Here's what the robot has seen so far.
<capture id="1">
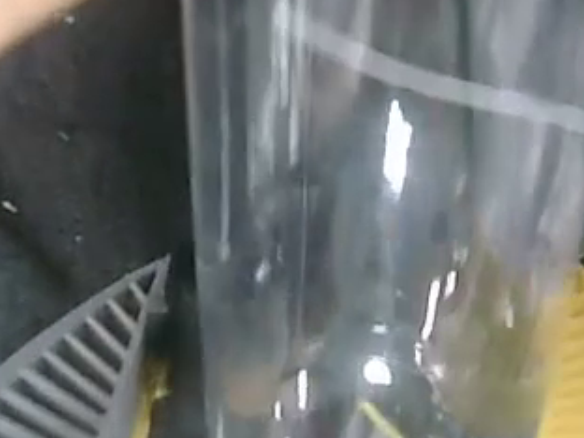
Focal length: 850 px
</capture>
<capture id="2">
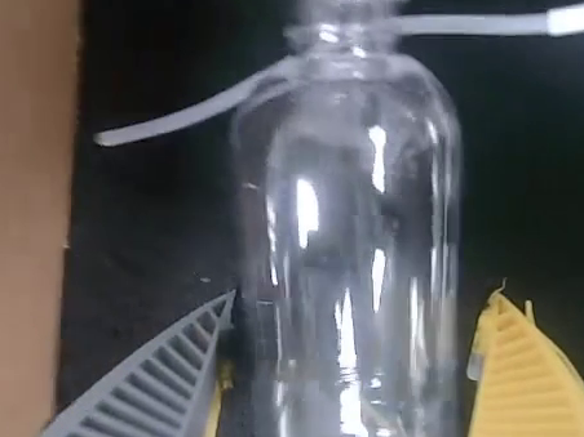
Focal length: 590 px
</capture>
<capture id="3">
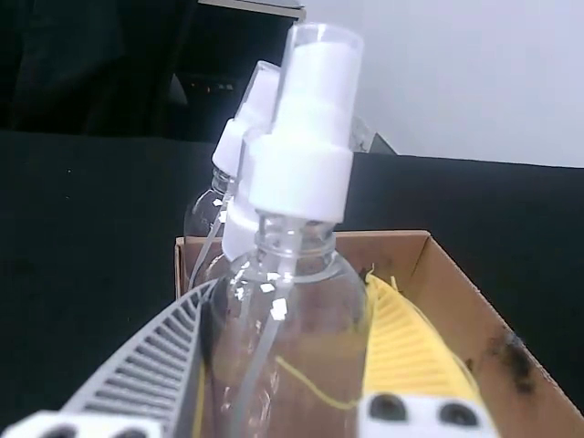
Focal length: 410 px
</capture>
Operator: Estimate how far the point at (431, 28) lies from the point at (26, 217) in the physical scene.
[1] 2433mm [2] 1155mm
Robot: 2
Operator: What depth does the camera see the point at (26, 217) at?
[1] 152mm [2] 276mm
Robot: 2
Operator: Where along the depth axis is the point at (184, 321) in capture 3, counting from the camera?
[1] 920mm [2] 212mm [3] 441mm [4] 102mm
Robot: 4
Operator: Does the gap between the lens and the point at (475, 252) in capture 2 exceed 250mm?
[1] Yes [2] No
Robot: 2
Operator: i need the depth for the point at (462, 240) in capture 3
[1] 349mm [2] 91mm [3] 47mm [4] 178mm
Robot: 1
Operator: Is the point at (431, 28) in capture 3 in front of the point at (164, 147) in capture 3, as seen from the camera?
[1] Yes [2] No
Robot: 2
